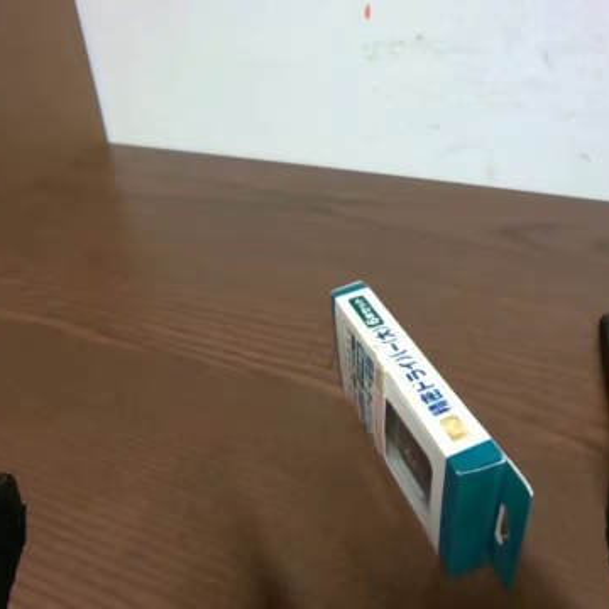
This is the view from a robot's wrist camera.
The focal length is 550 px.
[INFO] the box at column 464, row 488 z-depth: 21 centimeters.
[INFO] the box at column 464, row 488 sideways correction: Right by 5 centimeters.
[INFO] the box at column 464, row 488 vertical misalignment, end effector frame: Down by 8 centimeters.
